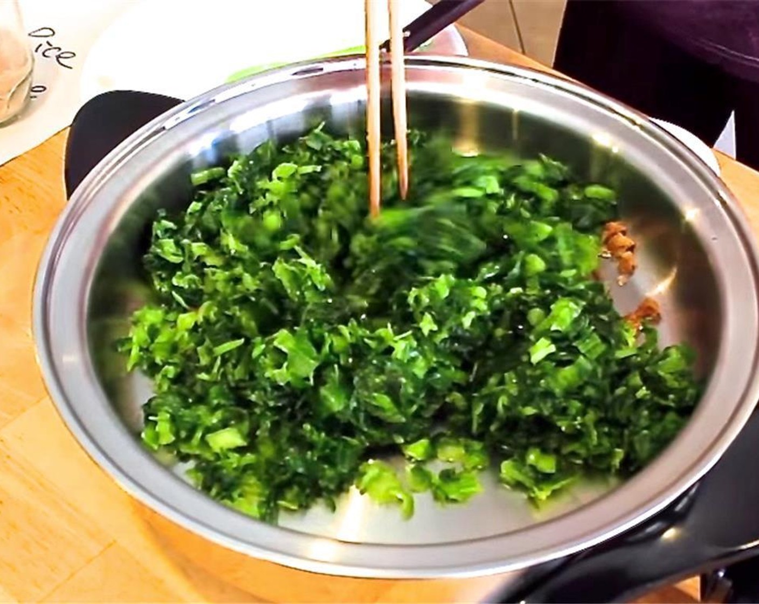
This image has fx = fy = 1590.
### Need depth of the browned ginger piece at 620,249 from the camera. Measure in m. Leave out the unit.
0.642

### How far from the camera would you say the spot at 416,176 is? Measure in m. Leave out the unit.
0.633

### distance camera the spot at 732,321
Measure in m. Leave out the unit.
0.572

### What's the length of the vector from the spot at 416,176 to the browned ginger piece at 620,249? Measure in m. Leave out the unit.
0.088

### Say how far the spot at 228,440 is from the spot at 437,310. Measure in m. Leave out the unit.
0.090

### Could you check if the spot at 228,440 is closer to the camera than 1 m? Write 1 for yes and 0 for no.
1

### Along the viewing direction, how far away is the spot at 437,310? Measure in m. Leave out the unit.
0.585

